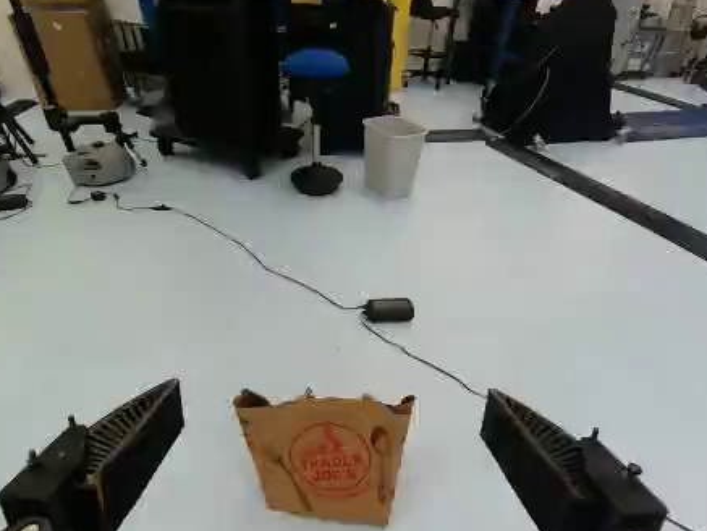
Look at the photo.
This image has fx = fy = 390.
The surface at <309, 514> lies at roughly 2.8 feet from the camera.
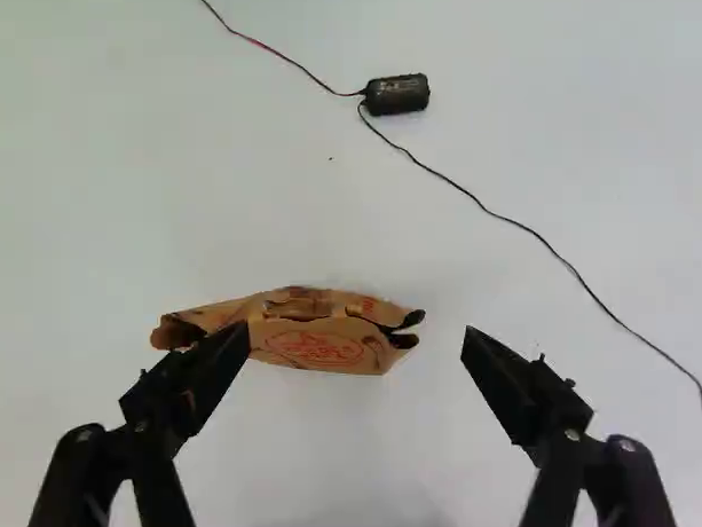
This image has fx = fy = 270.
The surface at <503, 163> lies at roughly 2.5 feet from the camera.
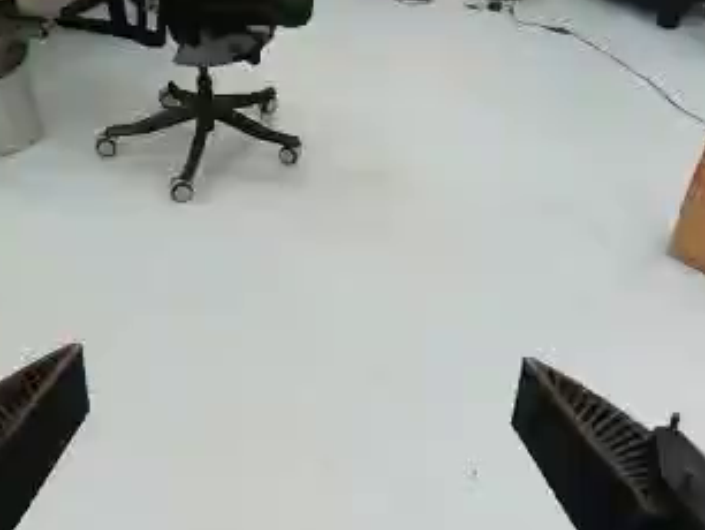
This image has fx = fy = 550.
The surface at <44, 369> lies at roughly 0.5 feet from the camera.
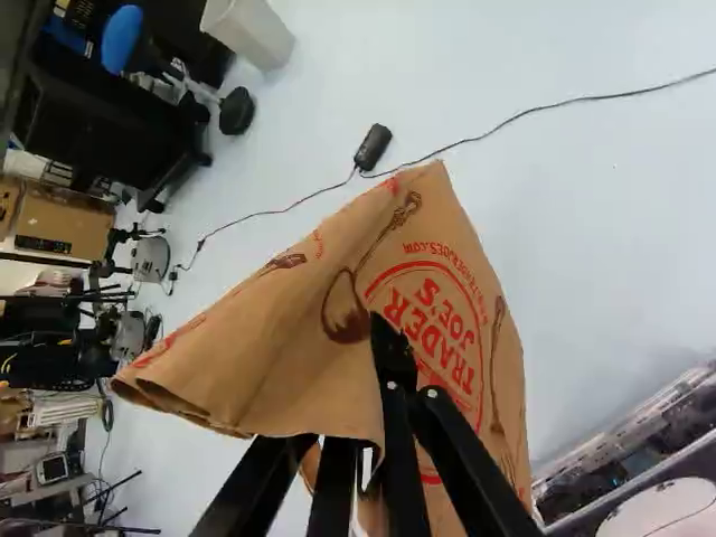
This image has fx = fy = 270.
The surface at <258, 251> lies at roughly 4.8 feet from the camera.
